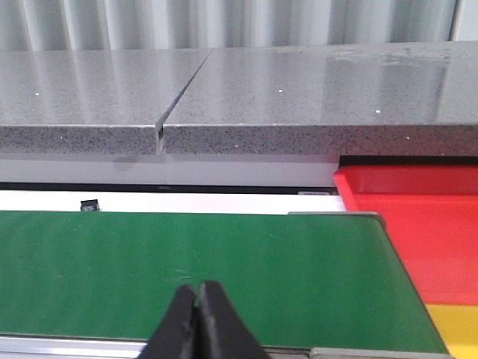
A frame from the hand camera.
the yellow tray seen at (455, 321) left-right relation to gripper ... right
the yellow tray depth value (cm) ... 32
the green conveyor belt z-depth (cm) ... 29
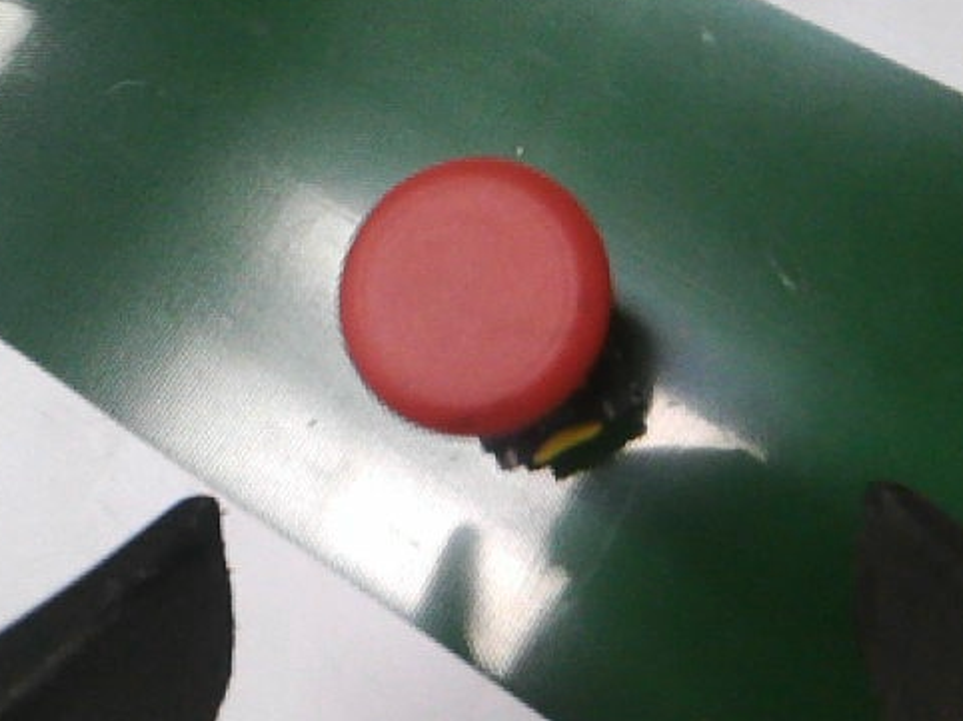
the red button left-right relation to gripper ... left
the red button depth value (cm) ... 12
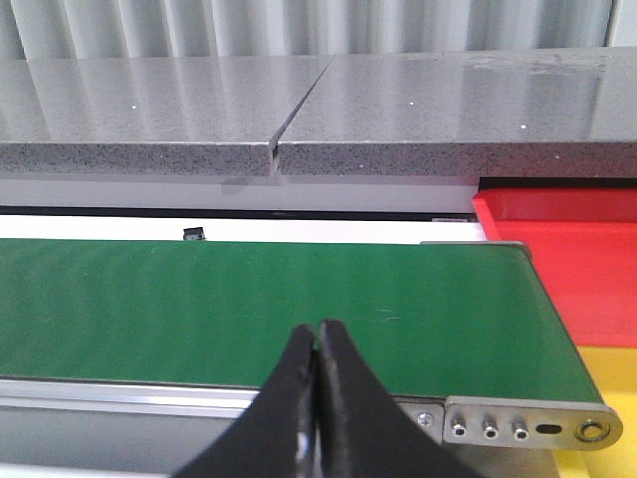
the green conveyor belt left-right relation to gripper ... right
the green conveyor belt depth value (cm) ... 29
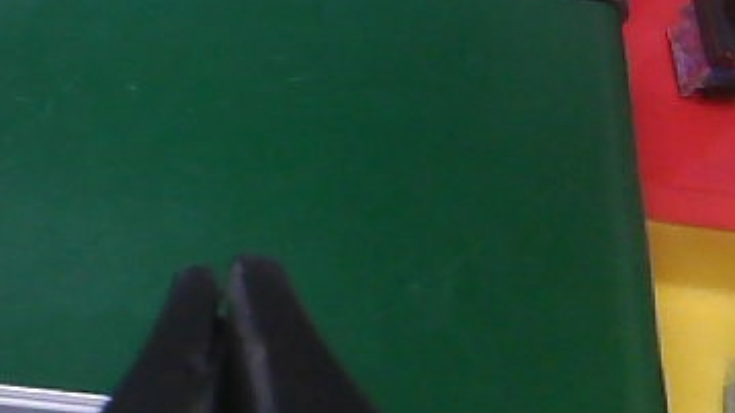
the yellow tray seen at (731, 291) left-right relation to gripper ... right
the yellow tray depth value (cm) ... 36
